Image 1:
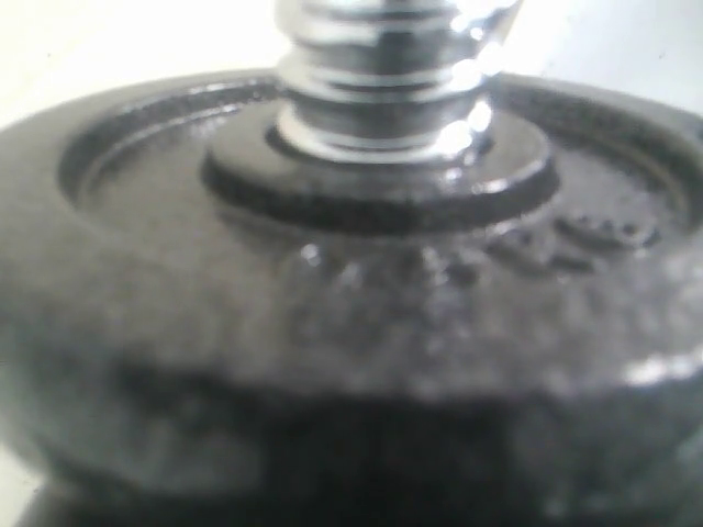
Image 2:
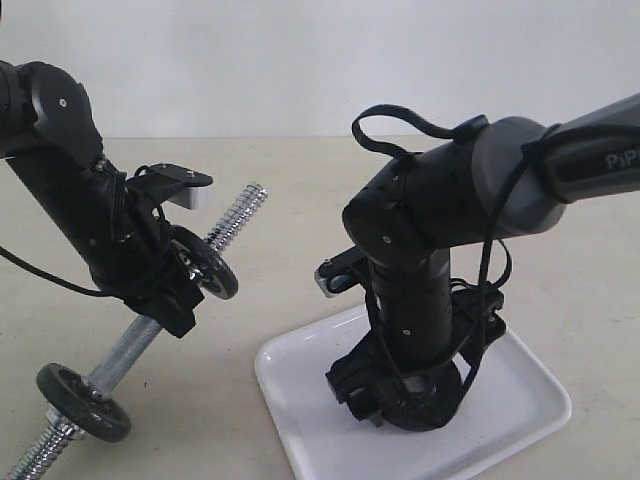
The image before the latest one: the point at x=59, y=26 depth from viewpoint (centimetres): 16.1
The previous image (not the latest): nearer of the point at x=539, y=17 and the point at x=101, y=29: point at x=101, y=29
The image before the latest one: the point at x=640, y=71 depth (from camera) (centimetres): 20.1
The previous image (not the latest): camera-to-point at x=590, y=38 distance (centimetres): 19.5
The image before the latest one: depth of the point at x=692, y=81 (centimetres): 20.5
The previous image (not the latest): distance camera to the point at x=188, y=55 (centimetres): 17.4
